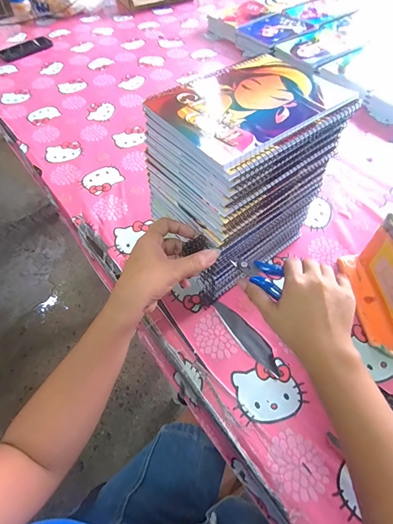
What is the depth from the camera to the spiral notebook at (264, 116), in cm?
35.6
